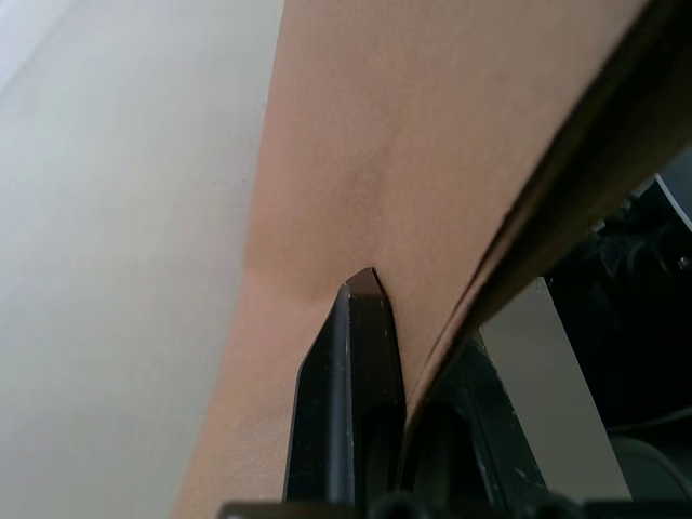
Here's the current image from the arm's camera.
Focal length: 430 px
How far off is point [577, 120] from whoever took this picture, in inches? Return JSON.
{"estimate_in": 2.4}

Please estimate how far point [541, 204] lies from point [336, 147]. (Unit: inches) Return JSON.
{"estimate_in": 2.5}

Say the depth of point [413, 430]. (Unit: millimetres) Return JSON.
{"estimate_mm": 62}

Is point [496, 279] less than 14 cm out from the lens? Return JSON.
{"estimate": true}

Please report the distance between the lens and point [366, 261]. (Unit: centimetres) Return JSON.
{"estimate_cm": 9.6}

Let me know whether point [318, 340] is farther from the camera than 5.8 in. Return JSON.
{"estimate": false}

